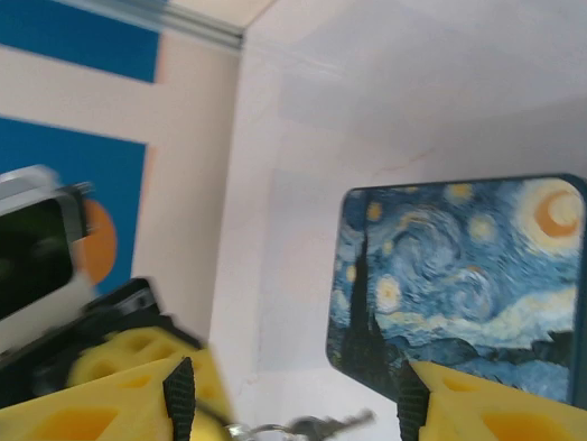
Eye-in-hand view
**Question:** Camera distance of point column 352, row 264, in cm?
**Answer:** About 30.7 cm.

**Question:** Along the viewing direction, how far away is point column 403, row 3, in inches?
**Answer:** About 16.1 in.

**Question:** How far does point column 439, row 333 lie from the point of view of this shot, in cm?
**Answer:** About 23.3 cm.

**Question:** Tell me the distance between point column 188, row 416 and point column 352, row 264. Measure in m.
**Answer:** About 0.226 m.

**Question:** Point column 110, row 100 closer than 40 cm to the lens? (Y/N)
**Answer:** N.

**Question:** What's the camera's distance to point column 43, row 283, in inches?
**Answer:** About 6.8 in.

